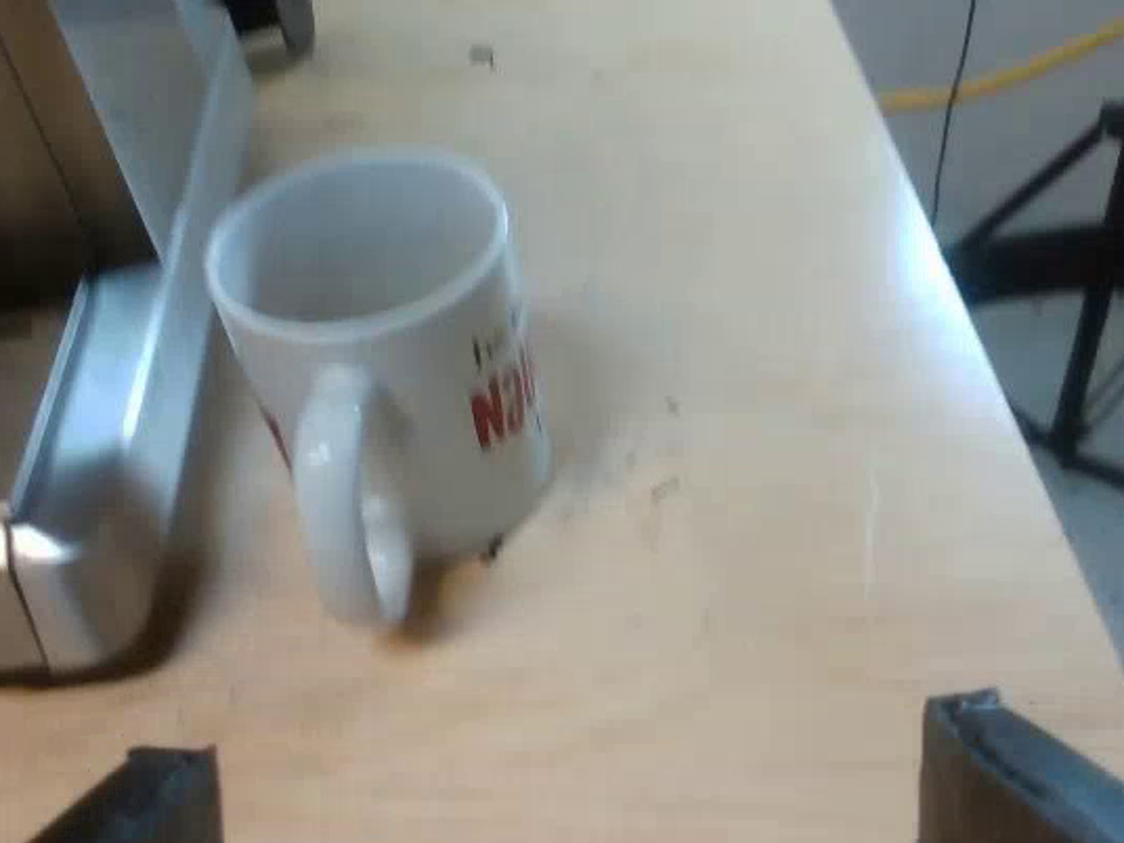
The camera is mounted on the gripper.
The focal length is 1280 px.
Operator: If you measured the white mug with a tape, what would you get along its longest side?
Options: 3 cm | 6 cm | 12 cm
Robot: 12 cm
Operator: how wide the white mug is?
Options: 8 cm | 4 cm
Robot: 8 cm
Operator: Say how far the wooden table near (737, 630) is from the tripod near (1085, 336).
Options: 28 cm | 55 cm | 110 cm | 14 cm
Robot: 110 cm
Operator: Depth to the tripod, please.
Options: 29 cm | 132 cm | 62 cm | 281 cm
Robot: 132 cm
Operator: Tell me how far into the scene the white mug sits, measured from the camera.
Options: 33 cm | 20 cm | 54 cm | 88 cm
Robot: 33 cm
